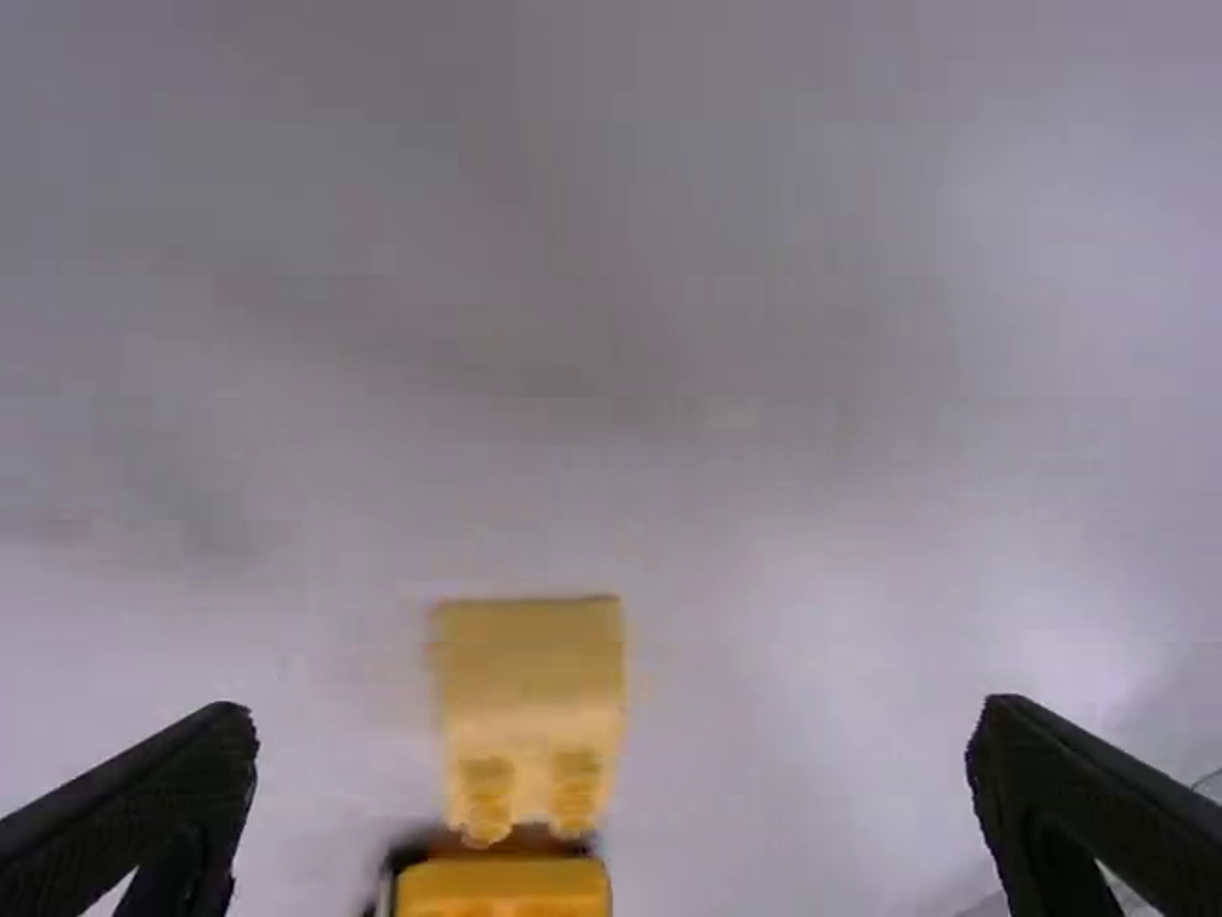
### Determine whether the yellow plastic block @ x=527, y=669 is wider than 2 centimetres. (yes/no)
yes

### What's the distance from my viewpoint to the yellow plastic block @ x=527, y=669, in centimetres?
approx. 13.5 centimetres

